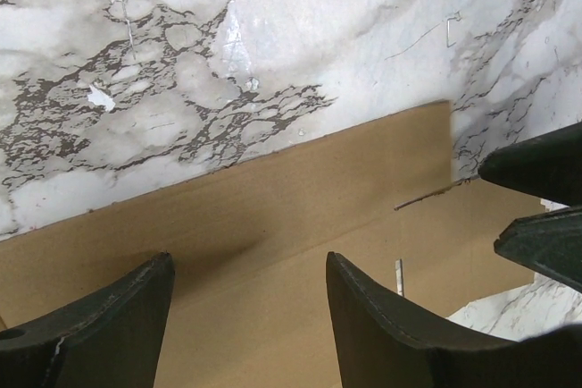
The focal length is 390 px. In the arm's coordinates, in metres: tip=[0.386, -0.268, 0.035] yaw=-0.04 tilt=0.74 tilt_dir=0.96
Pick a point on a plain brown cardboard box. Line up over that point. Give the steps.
Plain brown cardboard box: pixel (248, 224)
Spot straight below the gripper: (231, 246)
Error right in the picture ≈ 0.008 m
Error up in the picture ≈ 0.008 m
Picture right, in the arm's axes = (cos(yaw), sin(yaw)) = (cos(-0.04), sin(-0.04)) = (0.999, -0.040)
Picture up, in the arm's axes = (-sin(yaw), cos(yaw)) = (0.040, 0.999)
Move = error right × picture right + error up × picture up = 0.008 × (0.999, -0.040) + 0.008 × (0.040, 0.999) = (0.008, 0.008) m
Target = tip + move = (0.386, -0.268) + (0.008, 0.008) = (0.394, -0.260) m
Length of the move = √(0.008² + 0.008²) = 0.011 m
Lined up before the move (within 0.02 m)? 0.011 < 0.02, so yes
